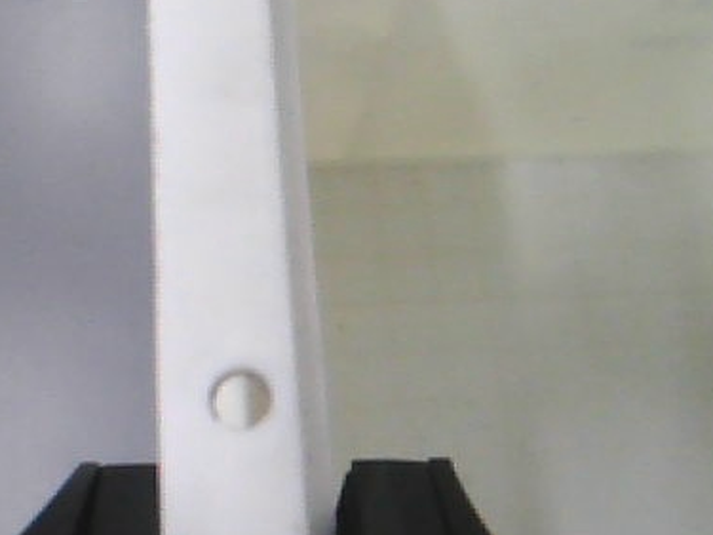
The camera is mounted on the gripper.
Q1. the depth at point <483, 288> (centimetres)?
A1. It's 33.5 cm away.

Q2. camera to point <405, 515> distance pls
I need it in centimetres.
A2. Somewhere near 9.9 cm.

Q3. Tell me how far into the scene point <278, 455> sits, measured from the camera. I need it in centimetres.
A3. The camera is 9.3 cm from point <278, 455>.

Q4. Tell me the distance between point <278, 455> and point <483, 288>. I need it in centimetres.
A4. About 24.8 cm.

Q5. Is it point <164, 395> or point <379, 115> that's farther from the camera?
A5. Point <379, 115> sits farther back.

